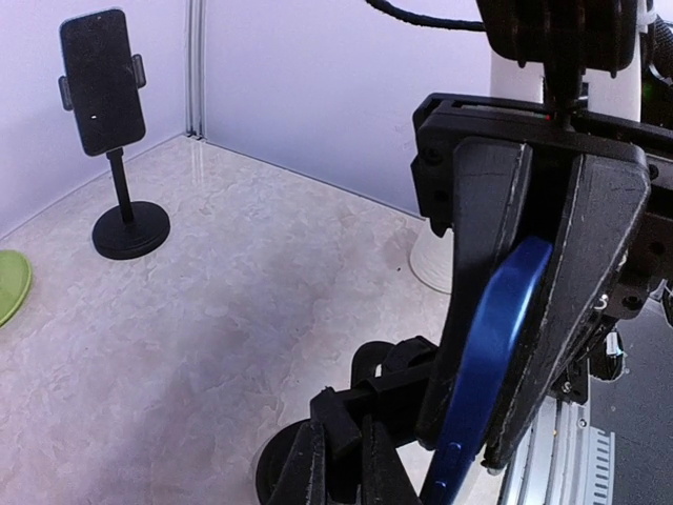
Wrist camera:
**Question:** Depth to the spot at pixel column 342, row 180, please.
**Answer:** about 27.4 in

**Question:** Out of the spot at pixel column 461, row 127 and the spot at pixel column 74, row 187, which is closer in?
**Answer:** the spot at pixel column 461, row 127

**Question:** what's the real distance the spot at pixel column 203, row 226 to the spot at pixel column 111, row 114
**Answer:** about 8.3 in

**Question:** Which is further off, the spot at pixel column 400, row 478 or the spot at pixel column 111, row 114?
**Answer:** the spot at pixel column 111, row 114

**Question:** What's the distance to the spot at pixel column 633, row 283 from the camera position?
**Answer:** about 3.8 in

